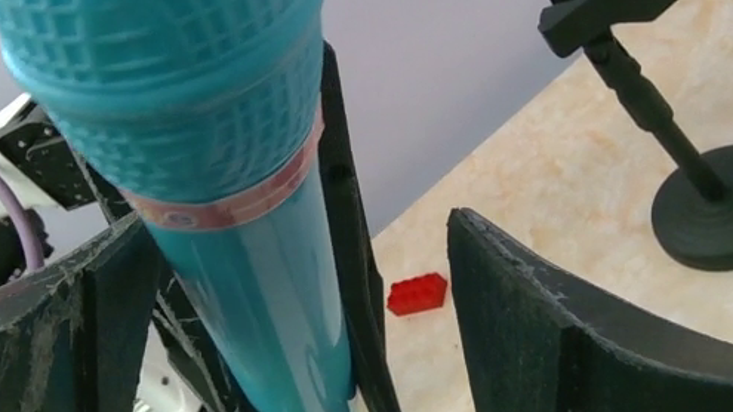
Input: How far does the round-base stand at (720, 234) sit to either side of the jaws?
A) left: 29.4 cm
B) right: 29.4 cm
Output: B
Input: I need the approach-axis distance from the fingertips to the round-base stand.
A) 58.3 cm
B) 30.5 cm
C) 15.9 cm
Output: C
